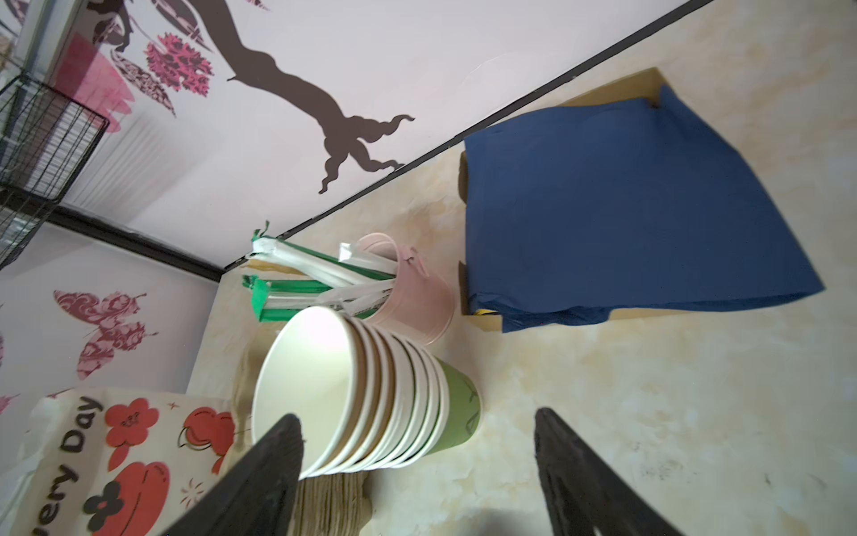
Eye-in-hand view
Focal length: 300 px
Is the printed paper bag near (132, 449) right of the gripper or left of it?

left

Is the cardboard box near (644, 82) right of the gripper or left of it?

right

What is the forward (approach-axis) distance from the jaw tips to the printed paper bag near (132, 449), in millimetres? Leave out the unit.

118

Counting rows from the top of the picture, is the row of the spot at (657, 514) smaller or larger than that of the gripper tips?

larger

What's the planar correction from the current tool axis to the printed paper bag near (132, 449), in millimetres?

left 278, down 197

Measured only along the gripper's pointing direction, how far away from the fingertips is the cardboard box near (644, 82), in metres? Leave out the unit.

0.274

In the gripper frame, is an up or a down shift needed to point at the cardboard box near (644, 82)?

up

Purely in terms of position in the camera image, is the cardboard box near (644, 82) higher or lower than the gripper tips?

higher

